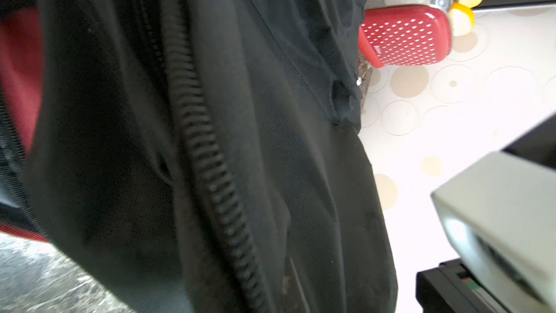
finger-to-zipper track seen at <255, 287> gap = 4.0 centimetres.
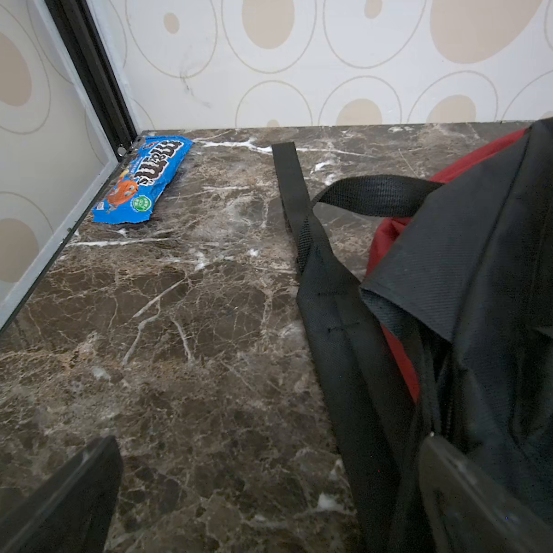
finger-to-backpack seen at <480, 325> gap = 10.2 centimetres.
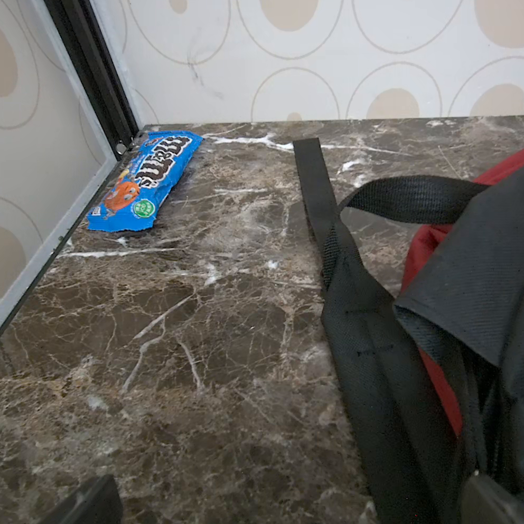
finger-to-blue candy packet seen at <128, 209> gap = 25.2 centimetres.
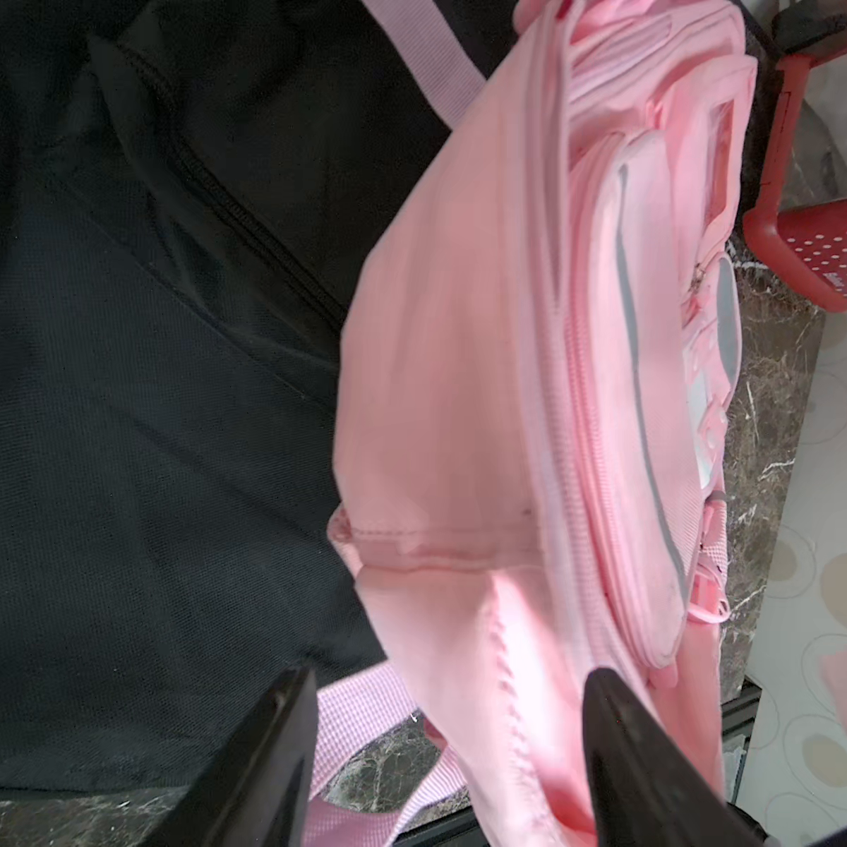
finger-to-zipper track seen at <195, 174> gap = 19.3 centimetres.
